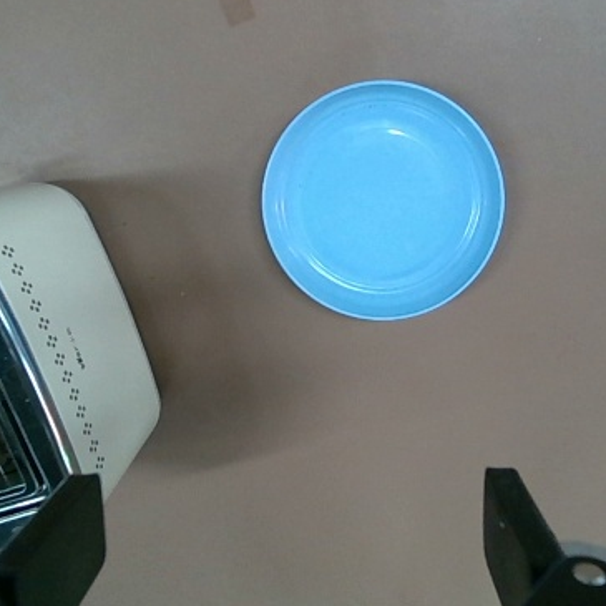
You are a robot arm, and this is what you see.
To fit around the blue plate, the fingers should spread 19.9 centimetres.
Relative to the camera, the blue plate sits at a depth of 54.1 centimetres.
